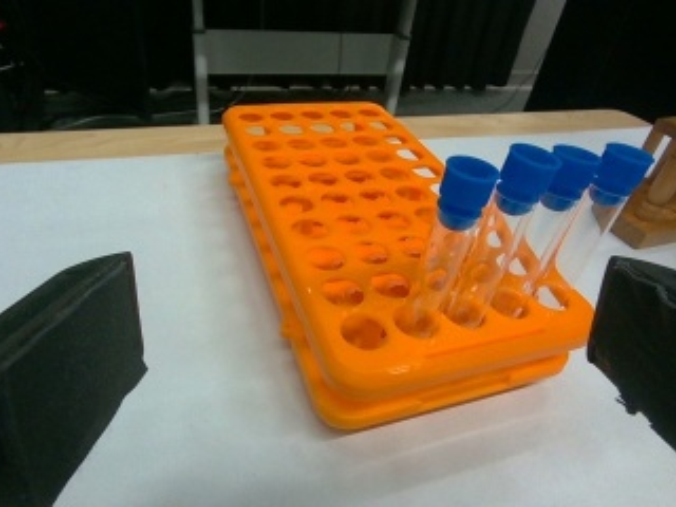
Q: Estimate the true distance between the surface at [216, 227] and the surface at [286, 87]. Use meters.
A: 2.053 meters.
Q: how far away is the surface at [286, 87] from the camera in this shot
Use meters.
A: 2.187 meters.
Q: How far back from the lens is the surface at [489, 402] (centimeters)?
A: 21.6 centimeters.
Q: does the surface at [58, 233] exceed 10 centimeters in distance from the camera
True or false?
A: True.
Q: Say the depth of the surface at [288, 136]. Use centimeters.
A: 30.1 centimeters.
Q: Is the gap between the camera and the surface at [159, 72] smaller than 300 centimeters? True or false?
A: True.
